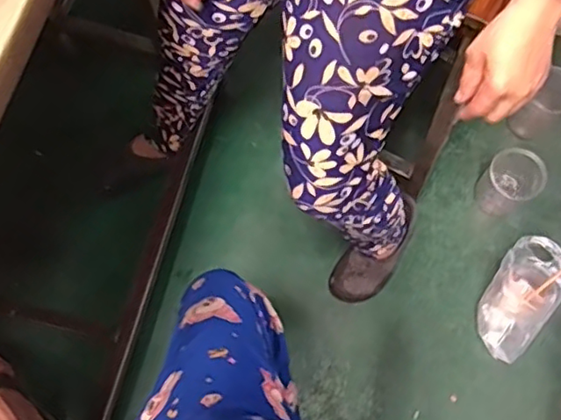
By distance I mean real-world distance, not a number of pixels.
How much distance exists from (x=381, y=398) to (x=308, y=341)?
177mm

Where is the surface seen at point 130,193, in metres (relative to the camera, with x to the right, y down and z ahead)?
(-0.314, -0.034, 1.264)

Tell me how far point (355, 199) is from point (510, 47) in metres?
0.293

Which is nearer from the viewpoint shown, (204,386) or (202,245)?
(204,386)

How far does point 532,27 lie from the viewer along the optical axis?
1.818 feet

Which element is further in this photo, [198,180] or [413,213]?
[198,180]

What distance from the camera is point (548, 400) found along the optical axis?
45.35 inches

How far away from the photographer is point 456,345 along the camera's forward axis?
118.5 centimetres

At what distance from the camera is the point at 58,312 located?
4.084ft

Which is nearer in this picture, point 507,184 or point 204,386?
point 204,386

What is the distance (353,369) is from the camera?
1.176 m

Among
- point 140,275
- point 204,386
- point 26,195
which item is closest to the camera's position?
point 204,386

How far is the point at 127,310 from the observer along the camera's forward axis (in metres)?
1.092

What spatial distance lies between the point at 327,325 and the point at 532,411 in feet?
1.380

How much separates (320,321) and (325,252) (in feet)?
0.459

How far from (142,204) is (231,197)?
0.187 meters

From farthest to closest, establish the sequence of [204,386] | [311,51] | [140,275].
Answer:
1. [140,275]
2. [311,51]
3. [204,386]

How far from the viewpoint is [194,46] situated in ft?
2.911

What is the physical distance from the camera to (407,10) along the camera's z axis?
0.613 metres

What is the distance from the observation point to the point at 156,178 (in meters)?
1.263

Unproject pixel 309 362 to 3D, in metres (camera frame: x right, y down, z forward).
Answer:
(0.057, 0.299, 1.181)

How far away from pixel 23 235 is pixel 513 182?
1035 mm

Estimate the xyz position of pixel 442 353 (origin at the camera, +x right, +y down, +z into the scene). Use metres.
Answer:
(0.319, 0.283, 1.182)
